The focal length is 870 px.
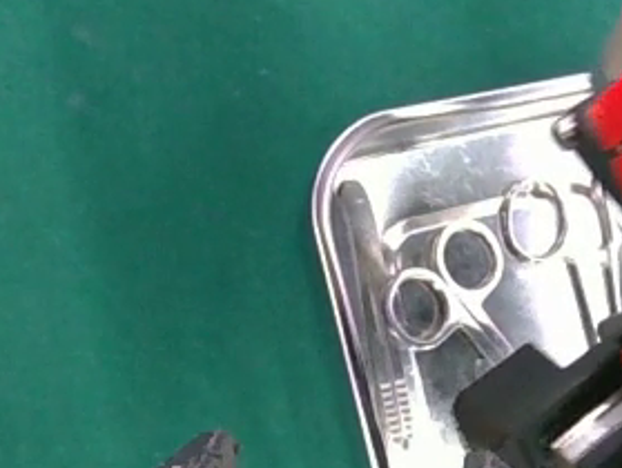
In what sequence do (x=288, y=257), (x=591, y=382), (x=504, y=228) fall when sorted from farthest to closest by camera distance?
(x=504, y=228)
(x=288, y=257)
(x=591, y=382)

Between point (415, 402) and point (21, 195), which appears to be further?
point (415, 402)

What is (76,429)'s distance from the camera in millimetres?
270

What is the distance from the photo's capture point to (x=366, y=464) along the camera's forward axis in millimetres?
296

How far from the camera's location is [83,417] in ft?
0.890

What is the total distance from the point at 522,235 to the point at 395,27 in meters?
0.086

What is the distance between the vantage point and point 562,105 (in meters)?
0.324

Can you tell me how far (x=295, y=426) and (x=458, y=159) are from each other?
0.362ft

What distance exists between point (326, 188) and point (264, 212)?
0.023 m

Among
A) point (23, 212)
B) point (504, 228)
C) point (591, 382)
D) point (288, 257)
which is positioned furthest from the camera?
point (504, 228)

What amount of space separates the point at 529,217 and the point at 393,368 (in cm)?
7.6

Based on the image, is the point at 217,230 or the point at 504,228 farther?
the point at 504,228

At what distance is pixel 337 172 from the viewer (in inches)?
11.86

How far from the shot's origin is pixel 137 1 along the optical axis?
0.287 metres

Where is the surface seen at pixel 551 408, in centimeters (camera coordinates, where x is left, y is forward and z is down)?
(-4.5, 15.9, 3.3)

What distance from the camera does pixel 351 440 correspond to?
0.295 meters

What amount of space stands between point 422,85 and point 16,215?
14.2 cm

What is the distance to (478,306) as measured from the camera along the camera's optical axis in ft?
1.023

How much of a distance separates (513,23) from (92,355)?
18.8 centimetres

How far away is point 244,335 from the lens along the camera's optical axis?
28.7 cm

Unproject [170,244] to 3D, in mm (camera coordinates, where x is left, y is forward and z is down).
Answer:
(45, 283, 4)

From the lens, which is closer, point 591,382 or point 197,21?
point 591,382

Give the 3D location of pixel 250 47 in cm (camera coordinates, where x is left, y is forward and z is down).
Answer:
(1.9, 29.6, -6.0)
